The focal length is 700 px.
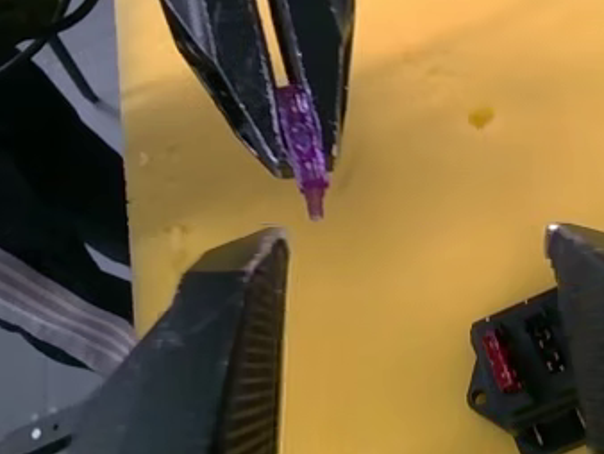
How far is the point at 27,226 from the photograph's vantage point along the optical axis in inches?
36.53

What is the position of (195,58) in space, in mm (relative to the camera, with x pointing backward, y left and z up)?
(-120, 18, 29)

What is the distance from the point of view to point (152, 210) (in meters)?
0.371

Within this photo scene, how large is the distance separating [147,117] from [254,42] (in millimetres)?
306

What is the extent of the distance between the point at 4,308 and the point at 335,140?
937mm

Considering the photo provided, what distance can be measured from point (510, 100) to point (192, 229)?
166 millimetres

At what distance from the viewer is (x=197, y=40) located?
11.7 cm

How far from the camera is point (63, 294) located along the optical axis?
986mm

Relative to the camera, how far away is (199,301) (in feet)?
0.244

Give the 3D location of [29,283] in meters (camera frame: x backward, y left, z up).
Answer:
(-0.949, 0.361, -0.074)

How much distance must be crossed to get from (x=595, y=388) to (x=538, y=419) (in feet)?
0.508

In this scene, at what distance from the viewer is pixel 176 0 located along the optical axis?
0.123m

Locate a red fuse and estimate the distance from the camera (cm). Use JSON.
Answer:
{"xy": [501, 353], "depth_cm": 22.9}

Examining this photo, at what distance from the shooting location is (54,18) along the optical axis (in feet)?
1.057

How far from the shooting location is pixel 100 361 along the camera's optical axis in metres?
1.063
